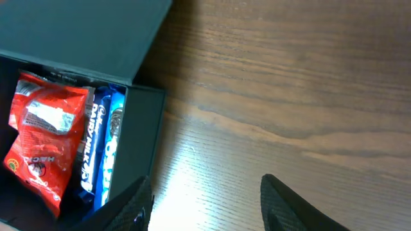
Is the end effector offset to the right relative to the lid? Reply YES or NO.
YES.
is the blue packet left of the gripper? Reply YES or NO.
YES.
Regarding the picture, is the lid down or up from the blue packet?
up
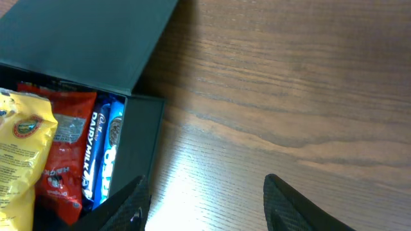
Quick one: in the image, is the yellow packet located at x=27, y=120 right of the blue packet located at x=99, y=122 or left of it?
left
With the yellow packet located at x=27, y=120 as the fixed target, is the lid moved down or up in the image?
down
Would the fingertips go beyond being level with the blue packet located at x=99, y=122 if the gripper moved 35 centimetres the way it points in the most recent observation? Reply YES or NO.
YES.
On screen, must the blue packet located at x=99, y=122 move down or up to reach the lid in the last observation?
up
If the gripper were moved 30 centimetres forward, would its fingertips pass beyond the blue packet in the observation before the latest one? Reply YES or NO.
YES.
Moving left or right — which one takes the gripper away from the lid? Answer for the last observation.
right
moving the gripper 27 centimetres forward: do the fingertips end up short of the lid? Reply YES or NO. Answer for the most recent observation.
NO.
